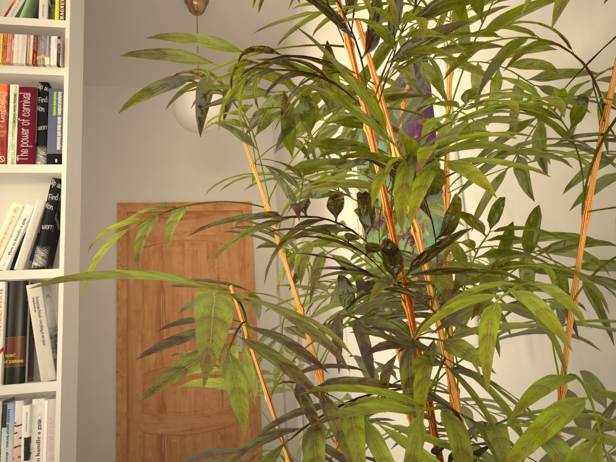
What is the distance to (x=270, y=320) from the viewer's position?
3762 millimetres

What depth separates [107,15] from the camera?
9.89 feet

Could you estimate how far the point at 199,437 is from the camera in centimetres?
353

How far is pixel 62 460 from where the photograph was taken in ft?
5.51

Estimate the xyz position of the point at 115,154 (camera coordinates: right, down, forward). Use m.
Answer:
(-1.36, -0.51, 3.76)

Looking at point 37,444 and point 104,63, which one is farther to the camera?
point 104,63

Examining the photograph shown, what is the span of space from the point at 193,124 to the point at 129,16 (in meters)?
0.86

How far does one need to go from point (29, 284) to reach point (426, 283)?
1.55 metres

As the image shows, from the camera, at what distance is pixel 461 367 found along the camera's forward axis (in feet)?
1.60

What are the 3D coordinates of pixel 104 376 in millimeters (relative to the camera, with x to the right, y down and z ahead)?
(-1319, 969, 3465)

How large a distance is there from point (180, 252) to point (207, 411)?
109 cm

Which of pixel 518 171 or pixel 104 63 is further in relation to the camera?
pixel 104 63

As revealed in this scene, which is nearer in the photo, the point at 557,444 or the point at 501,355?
the point at 557,444

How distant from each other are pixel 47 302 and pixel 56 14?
1031 millimetres

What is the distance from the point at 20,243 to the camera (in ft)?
5.86

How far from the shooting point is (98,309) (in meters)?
3.54

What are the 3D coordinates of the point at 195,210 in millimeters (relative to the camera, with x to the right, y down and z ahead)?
(-798, -115, 3792)

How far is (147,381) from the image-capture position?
139 inches

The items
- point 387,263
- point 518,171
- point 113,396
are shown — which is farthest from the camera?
point 113,396

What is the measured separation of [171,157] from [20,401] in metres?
2.42

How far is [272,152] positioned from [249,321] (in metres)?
1.26

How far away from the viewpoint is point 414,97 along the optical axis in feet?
2.33

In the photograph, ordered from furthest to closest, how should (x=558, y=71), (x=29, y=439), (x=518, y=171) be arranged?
(x=29, y=439)
(x=558, y=71)
(x=518, y=171)
